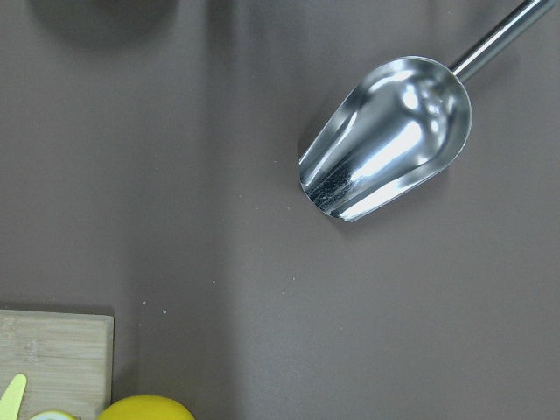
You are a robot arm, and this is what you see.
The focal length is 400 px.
Find the depth of the spot at pixel (194,87).
(A) 20 centimetres
(B) 36 centimetres
Answer: B
How far does the camera sit from the spot at pixel (152,350)?
(A) 102 centimetres
(B) 61 centimetres
(C) 36 centimetres
(D) 21 centimetres
Answer: C
Give me the range from the camera to the spot at pixel (389,156).
(A) 34 centimetres
(B) 16 centimetres
Answer: A
Determine whether the spot at pixel (370,38) is located at a distance greater than 16 centimetres from the camera.
(A) No
(B) Yes
Answer: B
Calculate the distance from the spot at pixel (477,283) to the spot at pixel (90,75).
(A) 355 centimetres
(B) 39 centimetres
(C) 170 centimetres
(D) 82 centimetres
Answer: B
Where along the depth axis is the spot at pixel (90,75), counting from the camera?
(A) 24 centimetres
(B) 36 centimetres
(C) 16 centimetres
(D) 54 centimetres
Answer: B
How far is the spot at pixel (477,283) from me, looking through this camera?
(A) 36 centimetres
(B) 182 centimetres
(C) 106 centimetres
(D) 62 centimetres
Answer: A
How far off is the spot at pixel (479,402) from whoever took this picture?
(A) 36 centimetres
(B) 18 centimetres
Answer: A
